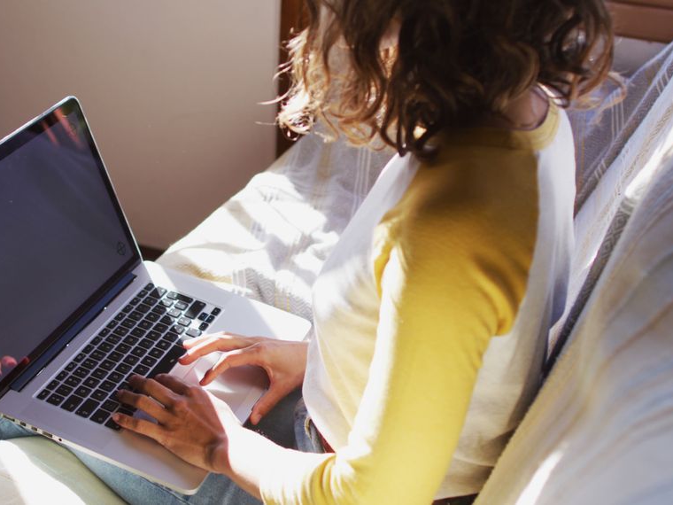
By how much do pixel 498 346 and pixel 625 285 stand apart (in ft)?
0.40

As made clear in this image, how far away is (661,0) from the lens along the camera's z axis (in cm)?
165

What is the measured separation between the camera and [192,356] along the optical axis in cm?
102

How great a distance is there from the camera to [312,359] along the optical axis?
0.90 meters

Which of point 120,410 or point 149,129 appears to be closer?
point 120,410

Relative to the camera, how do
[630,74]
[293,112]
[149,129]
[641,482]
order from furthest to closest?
[149,129]
[630,74]
[293,112]
[641,482]

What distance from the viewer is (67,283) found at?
1070 millimetres

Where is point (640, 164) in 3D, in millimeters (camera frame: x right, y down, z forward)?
(367, -107, 989)

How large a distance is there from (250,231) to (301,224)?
10 cm

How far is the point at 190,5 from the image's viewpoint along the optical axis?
5.96 ft

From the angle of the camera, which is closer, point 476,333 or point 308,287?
point 476,333

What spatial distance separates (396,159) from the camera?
2.69 feet

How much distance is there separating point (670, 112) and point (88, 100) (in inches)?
56.8

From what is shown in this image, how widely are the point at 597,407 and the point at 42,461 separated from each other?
69 centimetres

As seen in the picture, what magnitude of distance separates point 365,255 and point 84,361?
1.59ft

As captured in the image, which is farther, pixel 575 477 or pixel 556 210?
pixel 556 210

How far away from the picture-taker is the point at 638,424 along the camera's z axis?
1.62 ft

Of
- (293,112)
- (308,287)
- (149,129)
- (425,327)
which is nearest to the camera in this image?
(425,327)

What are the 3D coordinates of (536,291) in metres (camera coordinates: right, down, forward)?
(0.16, 0.03, 0.65)

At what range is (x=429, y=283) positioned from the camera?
601 millimetres

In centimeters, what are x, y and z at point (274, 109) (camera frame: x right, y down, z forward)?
(-15, -34, 192)

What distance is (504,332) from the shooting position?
653 millimetres

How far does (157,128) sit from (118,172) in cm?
19
